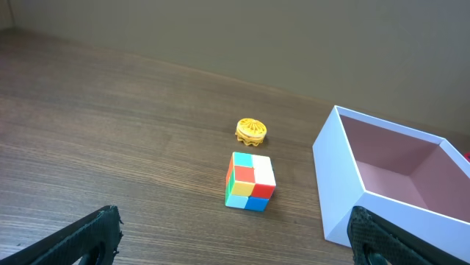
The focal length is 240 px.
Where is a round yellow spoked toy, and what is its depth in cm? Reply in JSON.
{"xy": [250, 132], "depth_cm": 39.5}
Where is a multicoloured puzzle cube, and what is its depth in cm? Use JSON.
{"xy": [250, 182], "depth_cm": 27.0}
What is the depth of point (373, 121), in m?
0.39
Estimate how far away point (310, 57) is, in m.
0.57
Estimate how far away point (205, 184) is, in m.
0.32
